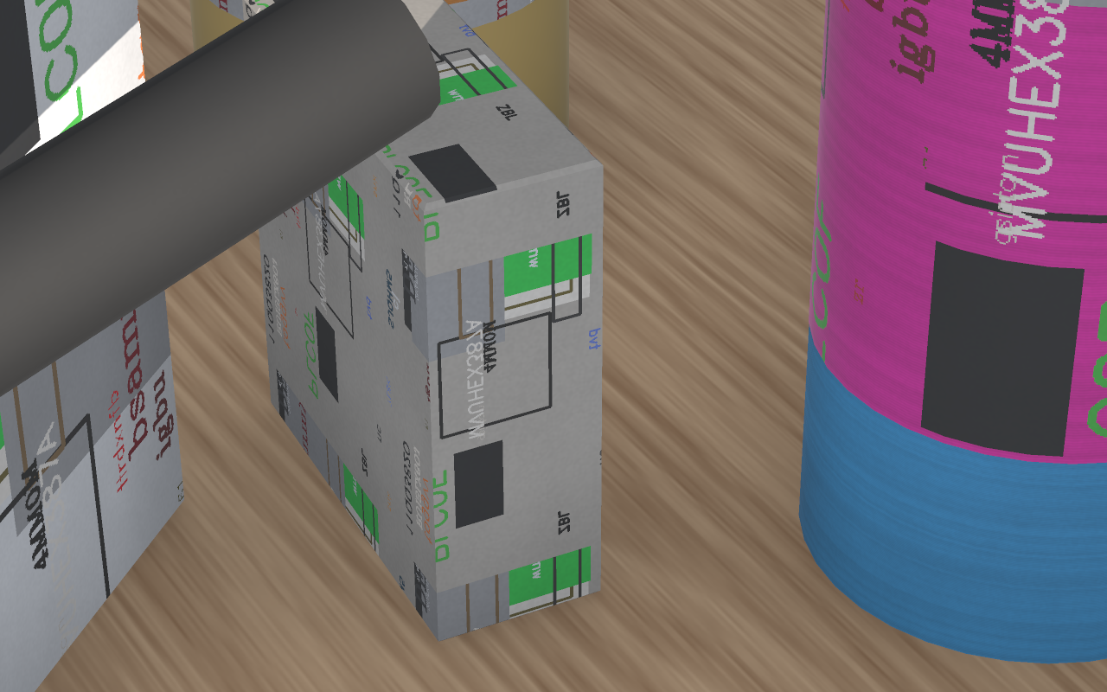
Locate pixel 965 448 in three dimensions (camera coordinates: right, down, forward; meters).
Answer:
(0.063, 0.016, 0.461)

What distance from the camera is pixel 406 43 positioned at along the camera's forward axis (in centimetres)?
36.1

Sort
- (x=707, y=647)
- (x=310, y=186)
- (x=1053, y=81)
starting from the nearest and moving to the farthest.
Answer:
(x=310, y=186)
(x=1053, y=81)
(x=707, y=647)

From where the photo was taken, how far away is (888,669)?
0.48m

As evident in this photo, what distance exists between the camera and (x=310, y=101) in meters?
0.35

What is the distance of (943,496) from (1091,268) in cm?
4.9

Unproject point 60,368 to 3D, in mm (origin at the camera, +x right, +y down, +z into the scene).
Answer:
(-76, 4, 461)

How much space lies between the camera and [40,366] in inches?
13.61

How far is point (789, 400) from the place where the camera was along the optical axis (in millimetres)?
540

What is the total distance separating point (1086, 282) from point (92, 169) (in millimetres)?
162

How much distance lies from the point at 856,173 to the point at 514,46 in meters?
0.14

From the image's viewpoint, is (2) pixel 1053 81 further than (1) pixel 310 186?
Yes

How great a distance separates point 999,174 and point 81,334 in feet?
0.49

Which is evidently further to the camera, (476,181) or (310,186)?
(476,181)

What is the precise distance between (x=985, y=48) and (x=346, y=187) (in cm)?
10.5

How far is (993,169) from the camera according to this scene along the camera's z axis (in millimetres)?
432

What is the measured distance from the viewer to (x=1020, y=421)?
0.46 m

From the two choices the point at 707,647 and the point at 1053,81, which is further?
the point at 707,647

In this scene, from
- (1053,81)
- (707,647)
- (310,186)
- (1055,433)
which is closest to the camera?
(310,186)

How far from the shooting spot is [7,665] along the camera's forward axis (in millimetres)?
464

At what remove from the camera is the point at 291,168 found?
1.165ft

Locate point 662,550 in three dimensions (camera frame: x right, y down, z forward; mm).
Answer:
(18, 34, 505)

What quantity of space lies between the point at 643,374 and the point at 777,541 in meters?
0.05
